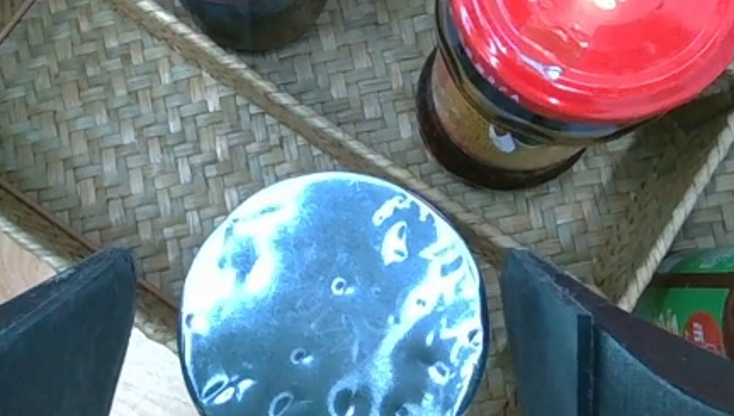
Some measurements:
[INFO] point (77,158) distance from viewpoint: 11.3 inches
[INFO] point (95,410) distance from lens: 5.0 inches
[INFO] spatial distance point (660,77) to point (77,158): 8.8 inches
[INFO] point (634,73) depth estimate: 5.9 inches
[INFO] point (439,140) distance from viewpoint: 10.0 inches
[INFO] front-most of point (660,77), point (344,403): point (344,403)
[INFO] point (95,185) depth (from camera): 11.3 inches
